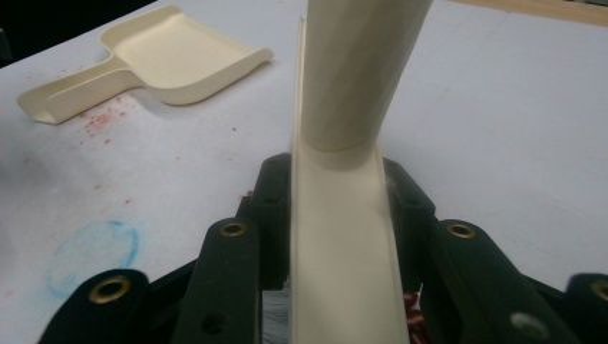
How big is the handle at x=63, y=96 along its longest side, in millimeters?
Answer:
85 mm
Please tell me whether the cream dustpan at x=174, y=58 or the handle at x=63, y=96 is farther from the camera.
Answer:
the cream dustpan
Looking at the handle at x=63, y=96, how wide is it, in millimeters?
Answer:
30 mm
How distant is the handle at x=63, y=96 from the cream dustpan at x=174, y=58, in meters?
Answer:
0.101 m
